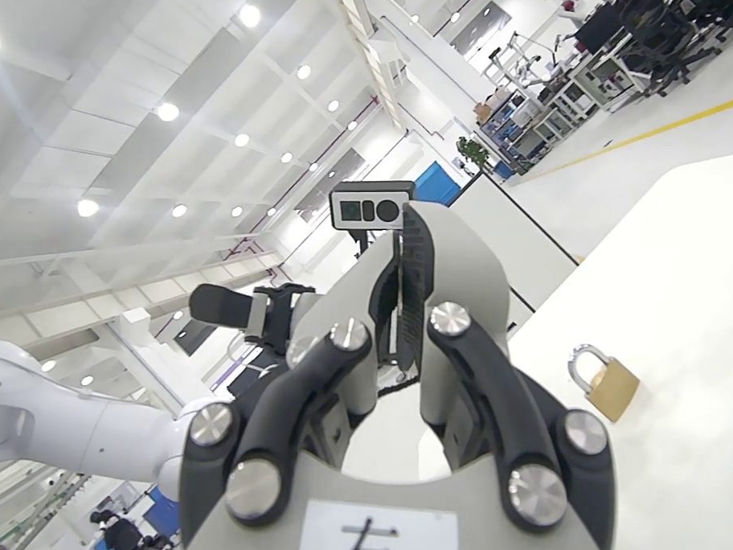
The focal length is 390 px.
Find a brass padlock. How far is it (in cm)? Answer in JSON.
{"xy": [610, 391], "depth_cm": 32.7}
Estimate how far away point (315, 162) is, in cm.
706.6
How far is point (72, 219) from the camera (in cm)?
434.4
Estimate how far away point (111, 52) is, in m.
3.199
